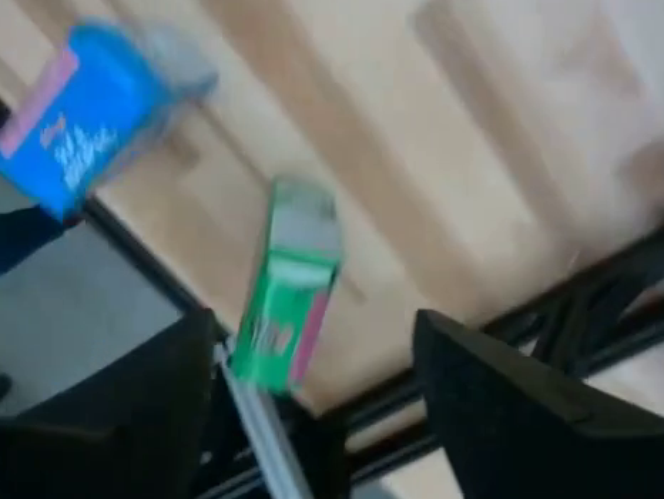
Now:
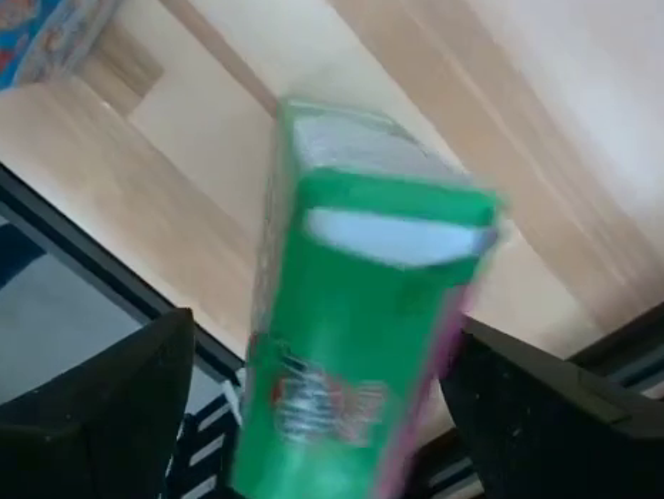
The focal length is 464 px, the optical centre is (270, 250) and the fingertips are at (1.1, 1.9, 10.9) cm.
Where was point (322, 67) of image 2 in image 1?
[293, 163]
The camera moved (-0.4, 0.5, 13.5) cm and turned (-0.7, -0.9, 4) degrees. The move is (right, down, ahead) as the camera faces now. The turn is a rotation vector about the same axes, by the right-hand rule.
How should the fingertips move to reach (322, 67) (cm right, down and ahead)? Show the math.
Match in image 1: (293, 163)
Lens distortion: small
Corrected for the turn = (293, 163) rotated by (0.7, 0.9, -4) degrees = (294, 155)
Parallax in y = 155 - 67 = 88 px
Pixels from centre = 155 - 250 = -95 px
Depth = (focal length × move down - pixels from centre × move ahead) / parallax = (464 × 0.5 - (-95) × 13.5) / 88 = (232 - (-1282.5)) / 88 = 1514.5 / 88 = 17.2 cm
Right of the camera = (x - centre x) × depth / focal length = (322 - 270) × 17.2 / 464 = 1.9 cm
Down from the camera = (y - centre y) × depth / focal length = (67 - 250) × 17.2 / 464 = -6.8 cm
From the fingertips = (right, down, depth) - fingertips = (1.9, -6.8, 17.2) - (1.1, 1.9, 10.9) = (0.8, -8.7, 6.3) cm
Between the fingers? no
